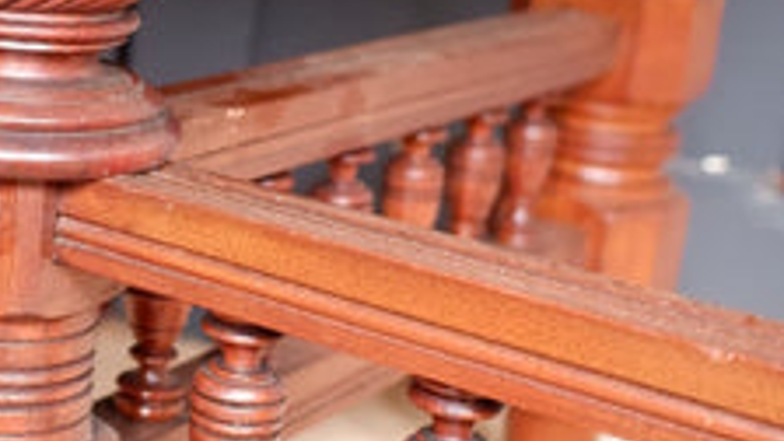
Between the central turned post at <29, 117> and the wooden stretcher rail at <383, 89>, what's closest to the camera? Tell me briefly.
Closer: the central turned post
Between the point at <253, 309> and the point at <502, 152>, what's closest to the camera? Tell me briefly.
Closer: the point at <253, 309>
What distance is the point at <733, 365> from the camera at in cm? Answer in a sentence.
It's about 72.0 centimetres away.
Where along the depth axis is the point at <474, 341>, counting from the camera in cm? Answer in a sentence.
I'd say 76.1 centimetres.
